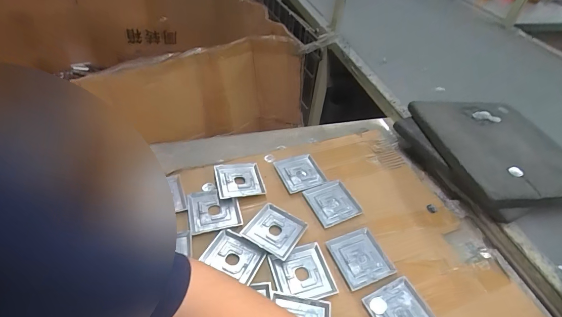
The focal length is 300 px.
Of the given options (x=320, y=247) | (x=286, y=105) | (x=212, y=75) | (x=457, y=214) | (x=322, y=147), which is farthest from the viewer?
(x=286, y=105)

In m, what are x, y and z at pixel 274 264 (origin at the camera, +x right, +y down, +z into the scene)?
(-0.011, 0.173, 0.494)

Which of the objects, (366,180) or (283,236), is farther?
(366,180)

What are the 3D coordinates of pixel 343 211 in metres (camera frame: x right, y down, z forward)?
(0.120, 0.101, 0.578)

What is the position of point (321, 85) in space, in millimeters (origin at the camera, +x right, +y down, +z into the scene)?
(154, -276, 1141)

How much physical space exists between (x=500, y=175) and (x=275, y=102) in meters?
0.560

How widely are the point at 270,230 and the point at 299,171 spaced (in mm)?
155

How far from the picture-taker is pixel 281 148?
0.694m

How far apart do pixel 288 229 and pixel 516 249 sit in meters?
0.397

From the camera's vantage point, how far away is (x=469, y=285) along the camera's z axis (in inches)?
19.41

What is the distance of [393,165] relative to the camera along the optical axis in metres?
0.679

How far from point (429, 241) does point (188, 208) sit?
1.466 feet

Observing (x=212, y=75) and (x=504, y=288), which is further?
(x=212, y=75)

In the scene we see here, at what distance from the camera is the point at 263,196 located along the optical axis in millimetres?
589

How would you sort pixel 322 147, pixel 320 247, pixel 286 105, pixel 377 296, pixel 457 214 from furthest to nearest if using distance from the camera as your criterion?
pixel 286 105 → pixel 322 147 → pixel 457 214 → pixel 320 247 → pixel 377 296

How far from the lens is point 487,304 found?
0.470 metres

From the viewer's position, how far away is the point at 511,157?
2.005 ft

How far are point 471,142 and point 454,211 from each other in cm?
15.7

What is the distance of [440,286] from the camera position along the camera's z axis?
490 mm

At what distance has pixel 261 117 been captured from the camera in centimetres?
88.9

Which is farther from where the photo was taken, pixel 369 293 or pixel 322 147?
pixel 322 147

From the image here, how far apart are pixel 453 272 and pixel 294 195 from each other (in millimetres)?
303

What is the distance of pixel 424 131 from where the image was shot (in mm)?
653
